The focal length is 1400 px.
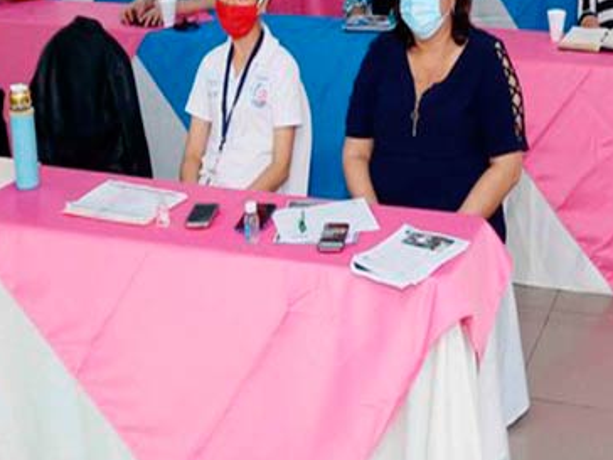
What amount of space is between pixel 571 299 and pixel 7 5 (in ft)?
8.97

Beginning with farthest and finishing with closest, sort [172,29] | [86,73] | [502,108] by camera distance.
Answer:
[172,29]
[86,73]
[502,108]

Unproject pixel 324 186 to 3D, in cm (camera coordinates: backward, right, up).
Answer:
(-541, 7, 17)

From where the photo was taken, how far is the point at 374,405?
3181 mm

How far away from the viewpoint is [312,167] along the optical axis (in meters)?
5.43

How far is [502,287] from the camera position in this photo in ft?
11.0

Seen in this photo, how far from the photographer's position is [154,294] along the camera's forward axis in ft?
10.9

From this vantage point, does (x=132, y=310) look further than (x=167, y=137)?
No

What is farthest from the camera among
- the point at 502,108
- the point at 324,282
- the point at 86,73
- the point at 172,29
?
the point at 172,29

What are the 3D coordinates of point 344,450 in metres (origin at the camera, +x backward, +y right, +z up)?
(-3.26, 0.09, -0.51)

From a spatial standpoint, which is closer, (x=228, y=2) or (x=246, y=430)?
(x=246, y=430)

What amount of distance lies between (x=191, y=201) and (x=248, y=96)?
736 mm

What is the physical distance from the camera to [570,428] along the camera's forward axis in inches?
159

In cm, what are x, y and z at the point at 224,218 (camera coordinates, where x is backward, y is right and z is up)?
(-346, -20, 3)

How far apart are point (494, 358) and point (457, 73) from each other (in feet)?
2.69

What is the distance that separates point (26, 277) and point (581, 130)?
7.08 feet

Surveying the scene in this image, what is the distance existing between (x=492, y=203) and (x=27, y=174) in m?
1.24

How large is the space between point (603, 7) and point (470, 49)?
5.65 ft

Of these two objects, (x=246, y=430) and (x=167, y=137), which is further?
(x=167, y=137)

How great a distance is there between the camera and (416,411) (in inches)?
124

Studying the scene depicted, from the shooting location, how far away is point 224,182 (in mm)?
4268

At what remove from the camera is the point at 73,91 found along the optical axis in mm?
4736

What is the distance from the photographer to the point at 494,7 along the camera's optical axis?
6.90 m
